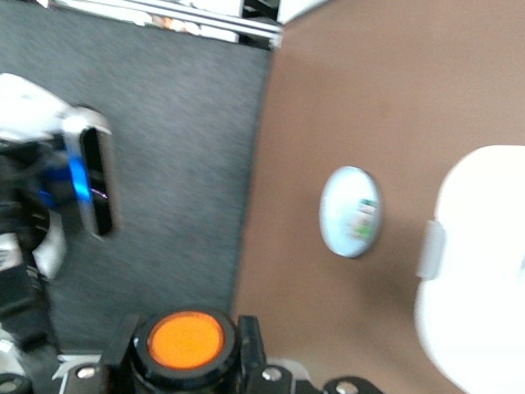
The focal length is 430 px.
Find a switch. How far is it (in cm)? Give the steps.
Position in the image: (186, 344)
Edges: (134, 370), (239, 370)
Size in pixels = 239 − 134 = 105 px
Physical size ≈ 3.2 cm
Depth = focal length × physical size ÷ size in pixels = 430 × 3.2 ÷ 105 = 13.1 cm
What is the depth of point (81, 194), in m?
0.344
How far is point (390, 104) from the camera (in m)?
0.811
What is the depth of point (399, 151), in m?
0.772
